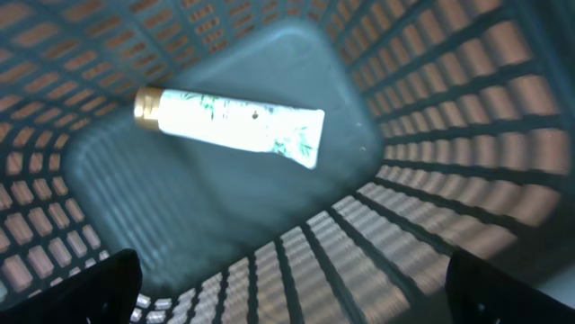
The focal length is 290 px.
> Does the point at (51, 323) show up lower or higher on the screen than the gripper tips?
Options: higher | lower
lower
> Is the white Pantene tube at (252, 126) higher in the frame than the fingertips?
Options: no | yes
yes
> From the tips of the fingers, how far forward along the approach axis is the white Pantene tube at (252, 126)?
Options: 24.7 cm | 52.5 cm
24.7 cm
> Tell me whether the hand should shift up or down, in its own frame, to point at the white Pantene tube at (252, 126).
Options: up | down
down
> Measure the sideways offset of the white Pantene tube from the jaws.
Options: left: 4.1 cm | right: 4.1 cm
left: 4.1 cm
